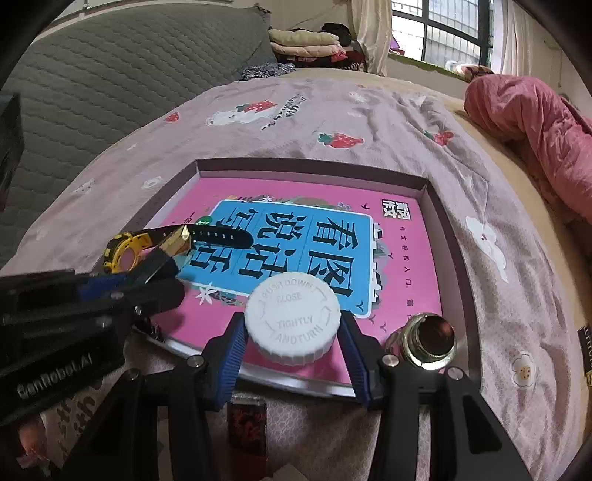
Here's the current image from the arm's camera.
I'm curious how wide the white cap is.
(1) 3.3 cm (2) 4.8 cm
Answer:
2
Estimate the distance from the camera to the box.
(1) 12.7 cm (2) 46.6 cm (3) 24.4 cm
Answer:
3
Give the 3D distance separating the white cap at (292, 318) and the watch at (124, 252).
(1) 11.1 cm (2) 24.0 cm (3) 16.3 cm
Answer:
3
